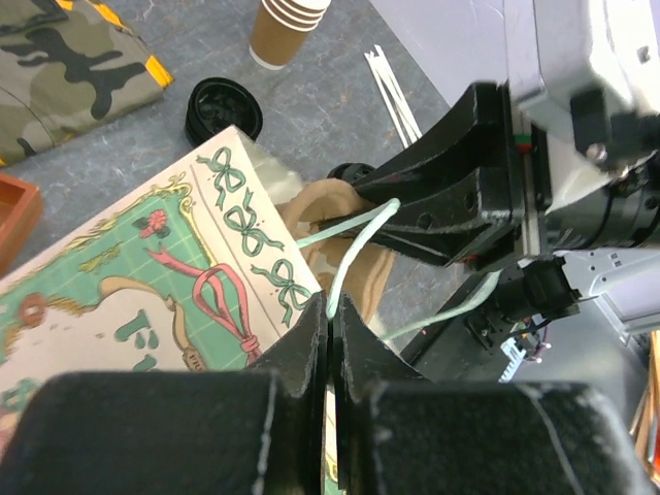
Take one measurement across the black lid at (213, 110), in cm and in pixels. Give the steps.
Real size ≈ 9.0 cm
Edge pixels: (187, 113), (258, 106)
Size in pixels = √((258 − 187)² + (113 − 106)²) = 71 px
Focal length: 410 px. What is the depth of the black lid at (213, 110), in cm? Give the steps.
Distance from the camera = focal length × real size / size in pixels = 410 × 9.0 / 71 = 52.0 cm
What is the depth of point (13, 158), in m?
0.386
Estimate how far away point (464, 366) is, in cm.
58.1
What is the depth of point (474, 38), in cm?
79.2
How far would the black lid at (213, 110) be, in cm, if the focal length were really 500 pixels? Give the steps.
Distance from the camera = focal length × real size / size in pixels = 500 × 9.0 / 71 = 63.4 cm
